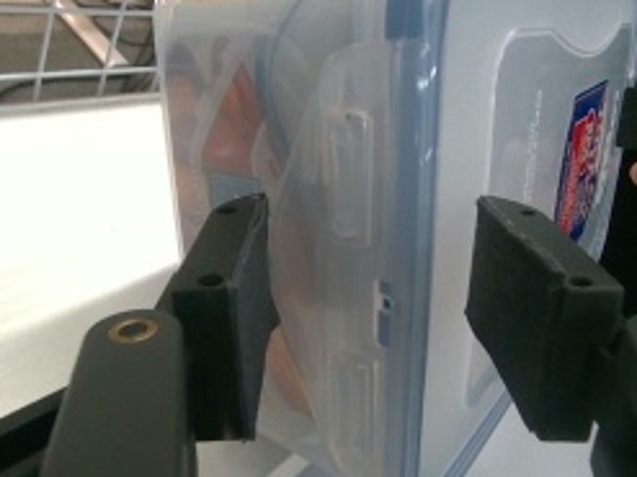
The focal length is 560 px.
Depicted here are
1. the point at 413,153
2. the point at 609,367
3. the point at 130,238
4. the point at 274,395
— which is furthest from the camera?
the point at 130,238

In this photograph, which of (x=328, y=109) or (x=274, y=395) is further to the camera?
(x=274, y=395)

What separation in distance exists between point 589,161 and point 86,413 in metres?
0.225

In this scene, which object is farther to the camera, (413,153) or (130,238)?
(130,238)

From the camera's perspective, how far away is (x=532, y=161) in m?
0.184

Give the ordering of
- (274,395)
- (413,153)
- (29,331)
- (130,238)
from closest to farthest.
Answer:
(413,153) < (274,395) < (29,331) < (130,238)

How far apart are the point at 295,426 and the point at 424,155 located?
95mm

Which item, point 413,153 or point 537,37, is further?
point 537,37

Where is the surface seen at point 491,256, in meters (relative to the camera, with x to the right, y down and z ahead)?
(0.032, 0.003, 0.103)

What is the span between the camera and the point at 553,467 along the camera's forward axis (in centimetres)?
48.4

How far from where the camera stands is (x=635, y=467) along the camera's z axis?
69mm

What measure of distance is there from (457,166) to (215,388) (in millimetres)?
79

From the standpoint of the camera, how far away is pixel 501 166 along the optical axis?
0.542 ft

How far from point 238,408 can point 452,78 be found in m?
0.076

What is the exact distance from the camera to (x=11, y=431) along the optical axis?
0.228 ft

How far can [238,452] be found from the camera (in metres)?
0.351

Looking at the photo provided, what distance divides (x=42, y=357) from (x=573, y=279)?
1.141ft

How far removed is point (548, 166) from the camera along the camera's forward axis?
19.5 cm

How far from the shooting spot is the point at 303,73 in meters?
0.121

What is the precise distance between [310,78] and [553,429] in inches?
3.23

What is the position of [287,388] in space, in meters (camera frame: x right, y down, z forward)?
(-0.009, 0.043, 0.161)

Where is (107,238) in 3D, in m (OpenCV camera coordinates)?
(-0.165, 0.000, 0.442)

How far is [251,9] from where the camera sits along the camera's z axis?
13.2 cm
